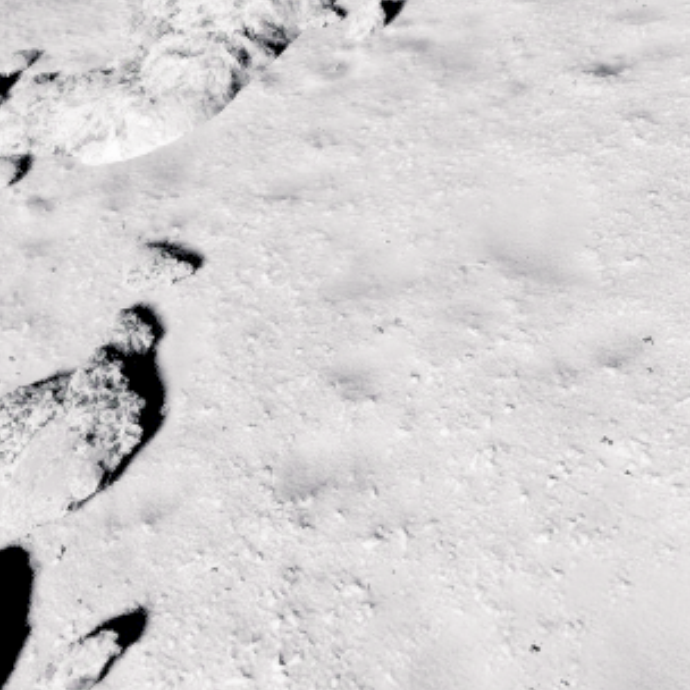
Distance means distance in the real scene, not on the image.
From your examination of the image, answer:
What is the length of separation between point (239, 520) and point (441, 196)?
4.14 meters

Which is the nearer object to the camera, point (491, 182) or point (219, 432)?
point (219, 432)

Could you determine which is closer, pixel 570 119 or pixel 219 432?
pixel 219 432

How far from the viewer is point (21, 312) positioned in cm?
935

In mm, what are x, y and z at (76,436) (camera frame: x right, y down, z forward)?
(-2557, 905, 7112)

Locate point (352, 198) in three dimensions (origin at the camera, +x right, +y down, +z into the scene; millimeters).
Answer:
(122, -1681, 8570)

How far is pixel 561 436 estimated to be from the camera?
5.59 m

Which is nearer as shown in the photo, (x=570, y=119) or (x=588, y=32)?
(x=570, y=119)

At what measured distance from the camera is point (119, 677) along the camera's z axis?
5.63m

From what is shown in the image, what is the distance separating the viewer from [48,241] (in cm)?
1027

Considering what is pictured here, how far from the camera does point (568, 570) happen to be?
4.92 meters

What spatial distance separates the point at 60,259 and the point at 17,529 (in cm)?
420

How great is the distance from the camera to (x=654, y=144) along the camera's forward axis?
7393mm

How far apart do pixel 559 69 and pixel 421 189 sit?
244cm

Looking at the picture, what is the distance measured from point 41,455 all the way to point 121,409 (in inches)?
33.1

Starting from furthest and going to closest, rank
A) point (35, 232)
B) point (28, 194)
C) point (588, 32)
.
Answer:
point (28, 194), point (35, 232), point (588, 32)

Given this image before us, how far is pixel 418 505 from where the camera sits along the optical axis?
566 cm

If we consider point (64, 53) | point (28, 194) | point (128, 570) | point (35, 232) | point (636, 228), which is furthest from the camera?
point (64, 53)

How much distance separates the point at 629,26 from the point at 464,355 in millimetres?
5321

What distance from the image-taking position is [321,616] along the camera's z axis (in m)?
5.36

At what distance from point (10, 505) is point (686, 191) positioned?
700cm

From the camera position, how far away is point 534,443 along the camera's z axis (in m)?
5.64

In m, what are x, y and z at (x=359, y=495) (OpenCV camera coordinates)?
(0.14, 1.25, 5.90)
